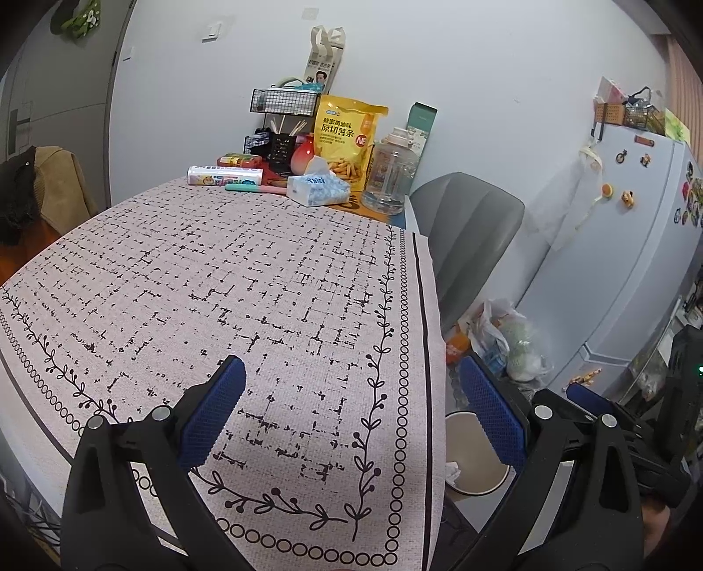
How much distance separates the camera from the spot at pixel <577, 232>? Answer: Its depth is about 819 mm.
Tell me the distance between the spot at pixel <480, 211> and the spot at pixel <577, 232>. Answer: approx 500 mm
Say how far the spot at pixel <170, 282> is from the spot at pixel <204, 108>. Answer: ~1145 mm
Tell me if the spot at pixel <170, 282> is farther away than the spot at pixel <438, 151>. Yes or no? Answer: no
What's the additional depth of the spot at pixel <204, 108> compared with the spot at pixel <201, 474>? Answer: The spot at pixel <204, 108> sits 806 mm further back.
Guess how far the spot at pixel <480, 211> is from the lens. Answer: 838 mm or so.
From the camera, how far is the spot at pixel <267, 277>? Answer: The camera is 353 mm from the spot at pixel <267, 277>.
